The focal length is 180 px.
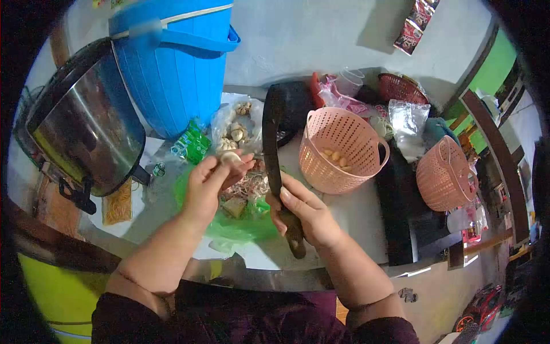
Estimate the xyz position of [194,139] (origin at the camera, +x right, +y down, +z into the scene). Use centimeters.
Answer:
(-19.3, -9.4, 37.1)

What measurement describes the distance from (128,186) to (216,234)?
0.248 meters

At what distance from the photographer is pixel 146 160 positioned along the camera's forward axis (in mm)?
364

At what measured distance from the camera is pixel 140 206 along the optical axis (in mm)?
302

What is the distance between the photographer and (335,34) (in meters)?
0.355

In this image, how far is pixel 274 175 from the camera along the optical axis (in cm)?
23.4

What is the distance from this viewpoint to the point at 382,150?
0.339 m

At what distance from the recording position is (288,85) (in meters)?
0.483

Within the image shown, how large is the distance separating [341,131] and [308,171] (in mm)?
158

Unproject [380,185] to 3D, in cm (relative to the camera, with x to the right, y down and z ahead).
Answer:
(27.4, 1.4, 40.9)

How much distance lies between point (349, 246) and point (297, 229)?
89 mm

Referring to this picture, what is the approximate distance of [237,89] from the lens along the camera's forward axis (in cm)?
55.8

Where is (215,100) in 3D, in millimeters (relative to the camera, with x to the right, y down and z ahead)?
(-152, -194, 380)

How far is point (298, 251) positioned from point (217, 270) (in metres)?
0.156

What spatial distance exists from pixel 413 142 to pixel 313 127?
0.990 ft

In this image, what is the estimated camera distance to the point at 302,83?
46.9 cm

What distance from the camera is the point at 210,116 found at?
1.269 feet
